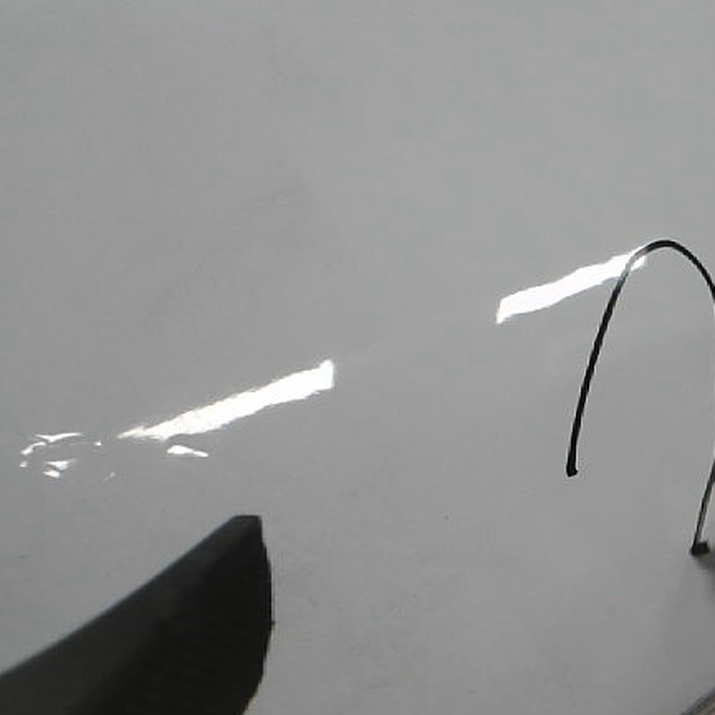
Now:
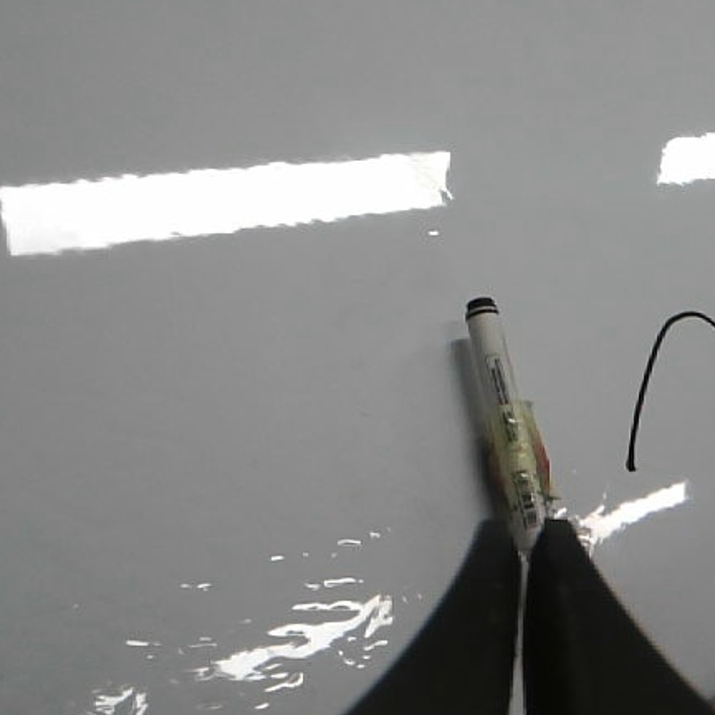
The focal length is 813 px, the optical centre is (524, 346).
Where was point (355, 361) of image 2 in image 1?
[184, 377]
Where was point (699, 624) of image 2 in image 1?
[641, 656]
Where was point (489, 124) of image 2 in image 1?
out of view
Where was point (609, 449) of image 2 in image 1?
[547, 448]
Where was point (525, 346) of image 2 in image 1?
[438, 319]
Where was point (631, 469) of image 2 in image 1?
[571, 473]
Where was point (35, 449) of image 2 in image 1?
out of view
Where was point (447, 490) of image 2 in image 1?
[325, 546]
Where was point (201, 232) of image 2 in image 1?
out of view
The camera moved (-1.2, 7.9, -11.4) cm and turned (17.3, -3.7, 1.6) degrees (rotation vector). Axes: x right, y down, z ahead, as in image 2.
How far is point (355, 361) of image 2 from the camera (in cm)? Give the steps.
Same point in image 1: (184, 377)
Lens distortion: small
Corrected for the turn = (184, 377) rotated by (-17.3, 3.7, -1.6) degrees = (231, 639)
Parallax in y = 639 − 361 = 278 px
Pixels from centre = 639 − 346 = 293 px
Depth = (focal length × move down − pixels from centre × move ahead) ÷ parallax = (813 × 7.9 − 293 × (-11.4)) ÷ 278 = (6422.7 − (-3340.2)) ÷ 278 = 9762.9 ÷ 278 = 35.1 cm
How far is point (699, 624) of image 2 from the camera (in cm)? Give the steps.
Same point in image 1: (641, 656)
Lens distortion: small
Corrected for the turn = (641, 656) rotated by (-17.3, 3.7, -1.6) degrees = (737, 987)
Parallax in y = 987 − 624 = 363 px
Pixels from centre = 987 − 346 = 641 px
Depth = (focal length × move down − pixels from centre × move ahead) ÷ parallax = (813 × 7.9 − 641 × (-11.4)) ÷ 363 = (6422.7 − (-7307.4)) ÷ 363 = 13730.1 ÷ 363 = 37.8 cm
